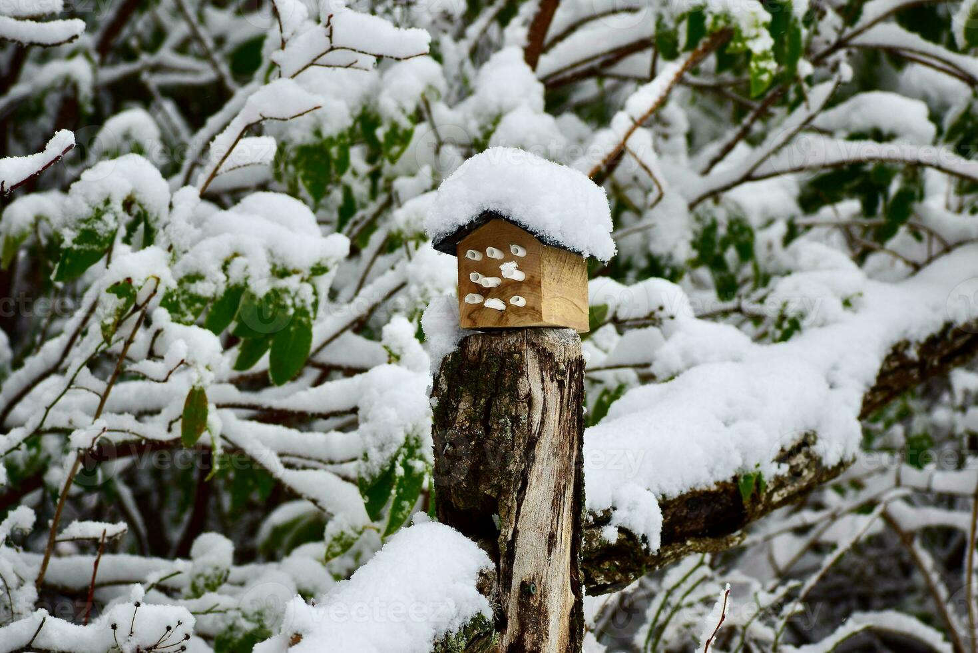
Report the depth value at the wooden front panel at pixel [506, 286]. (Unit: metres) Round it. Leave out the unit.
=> 0.94
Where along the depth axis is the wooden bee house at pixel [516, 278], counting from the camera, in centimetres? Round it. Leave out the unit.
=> 93
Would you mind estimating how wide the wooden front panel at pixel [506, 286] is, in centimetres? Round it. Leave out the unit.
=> 7
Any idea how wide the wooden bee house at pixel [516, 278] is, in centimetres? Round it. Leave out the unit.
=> 9
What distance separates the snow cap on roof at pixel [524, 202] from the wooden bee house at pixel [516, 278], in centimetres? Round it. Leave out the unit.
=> 7
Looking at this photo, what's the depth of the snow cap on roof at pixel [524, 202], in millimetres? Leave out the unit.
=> 924
